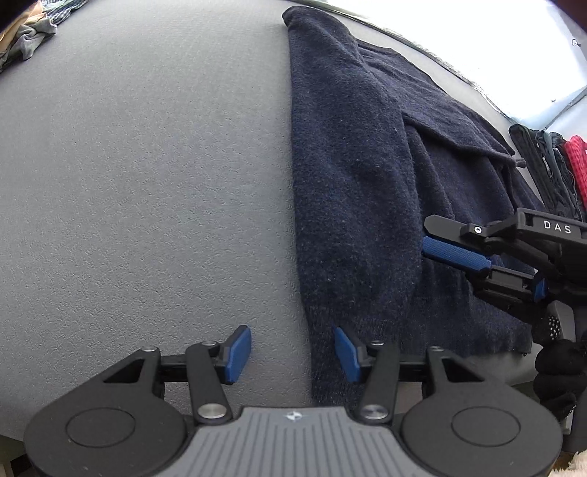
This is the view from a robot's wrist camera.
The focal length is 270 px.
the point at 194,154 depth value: 7.5 in
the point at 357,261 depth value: 6.9 in
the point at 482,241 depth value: 5.9 in
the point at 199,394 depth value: 2.7 in
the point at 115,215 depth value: 6.2 in
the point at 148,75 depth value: 7.9 in
